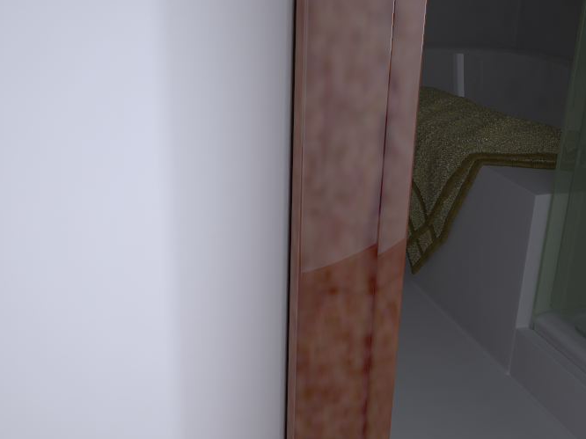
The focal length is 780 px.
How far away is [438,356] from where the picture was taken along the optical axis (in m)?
1.95

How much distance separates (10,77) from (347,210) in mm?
232

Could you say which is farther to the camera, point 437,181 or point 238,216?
point 437,181

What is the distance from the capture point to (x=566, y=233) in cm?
173

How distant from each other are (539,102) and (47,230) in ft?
9.35

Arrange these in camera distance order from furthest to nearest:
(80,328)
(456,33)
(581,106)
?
(456,33) → (581,106) → (80,328)

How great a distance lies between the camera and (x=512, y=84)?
323cm

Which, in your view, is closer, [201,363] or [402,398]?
[201,363]

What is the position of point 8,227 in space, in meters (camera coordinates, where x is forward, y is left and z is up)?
(0.51, 0.19, -0.01)

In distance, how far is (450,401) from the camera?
5.81 feet

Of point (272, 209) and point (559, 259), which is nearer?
point (272, 209)

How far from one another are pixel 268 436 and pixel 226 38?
12.8 inches

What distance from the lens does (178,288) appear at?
1.85 feet

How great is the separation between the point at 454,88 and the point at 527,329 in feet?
5.60

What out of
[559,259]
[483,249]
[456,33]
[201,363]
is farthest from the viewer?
[456,33]

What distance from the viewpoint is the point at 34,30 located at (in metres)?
0.47

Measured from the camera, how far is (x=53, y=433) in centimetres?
58

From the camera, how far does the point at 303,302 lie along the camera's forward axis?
1.77 feet

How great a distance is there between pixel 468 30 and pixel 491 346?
6.36ft

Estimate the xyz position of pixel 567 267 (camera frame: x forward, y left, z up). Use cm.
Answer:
(174, -59, -11)

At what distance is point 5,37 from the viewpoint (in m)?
0.47

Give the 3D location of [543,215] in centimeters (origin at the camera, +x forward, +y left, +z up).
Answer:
(175, -54, 1)

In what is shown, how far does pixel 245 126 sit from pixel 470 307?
1.60 meters
